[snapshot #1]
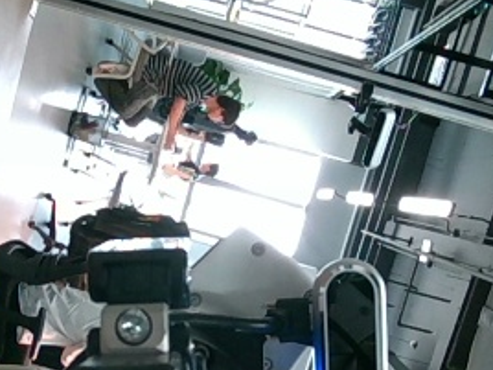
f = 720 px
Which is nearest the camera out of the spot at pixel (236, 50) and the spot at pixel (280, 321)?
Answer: It looks like the spot at pixel (280, 321) is nearer.
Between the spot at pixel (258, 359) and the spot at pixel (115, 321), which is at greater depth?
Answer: the spot at pixel (258, 359)
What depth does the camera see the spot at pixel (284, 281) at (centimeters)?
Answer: About 34.0 cm.
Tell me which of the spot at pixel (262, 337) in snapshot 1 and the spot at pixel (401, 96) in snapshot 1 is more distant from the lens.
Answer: It would be the spot at pixel (401, 96) in snapshot 1.
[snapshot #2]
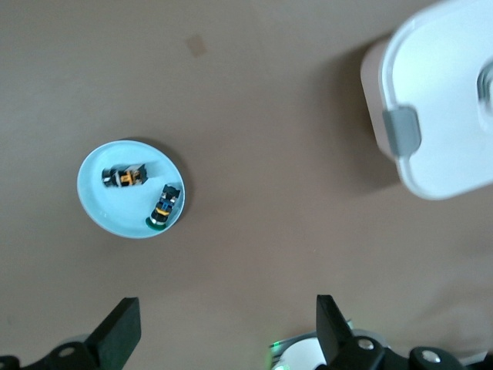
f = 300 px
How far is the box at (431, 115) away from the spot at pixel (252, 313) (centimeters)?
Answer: Around 51.7 cm.
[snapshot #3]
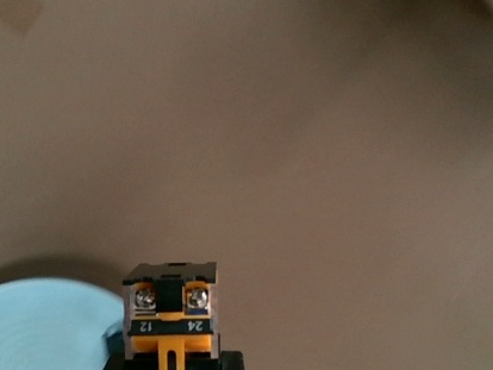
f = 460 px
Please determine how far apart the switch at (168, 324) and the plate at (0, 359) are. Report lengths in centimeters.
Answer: approx 25.9 cm
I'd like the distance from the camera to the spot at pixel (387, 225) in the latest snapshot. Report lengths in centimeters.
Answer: Looks like 39.7 cm.
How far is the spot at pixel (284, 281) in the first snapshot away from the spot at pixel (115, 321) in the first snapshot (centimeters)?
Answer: Approximately 16.3 cm.
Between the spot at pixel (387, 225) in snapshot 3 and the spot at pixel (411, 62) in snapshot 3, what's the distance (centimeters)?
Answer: Looks like 13.1 cm.
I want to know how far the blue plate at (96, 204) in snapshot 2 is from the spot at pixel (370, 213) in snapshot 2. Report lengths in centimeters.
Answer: Just about 51.8 cm.
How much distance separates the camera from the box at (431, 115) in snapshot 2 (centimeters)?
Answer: Somewhere near 36.2 cm.
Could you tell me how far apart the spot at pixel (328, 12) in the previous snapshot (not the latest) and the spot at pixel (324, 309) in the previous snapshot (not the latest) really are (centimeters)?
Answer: About 46.2 cm apart.
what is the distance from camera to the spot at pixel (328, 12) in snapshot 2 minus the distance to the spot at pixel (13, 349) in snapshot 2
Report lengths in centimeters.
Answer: -21.3 cm.
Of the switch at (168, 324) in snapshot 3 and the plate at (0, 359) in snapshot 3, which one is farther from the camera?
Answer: I'd go with the plate.
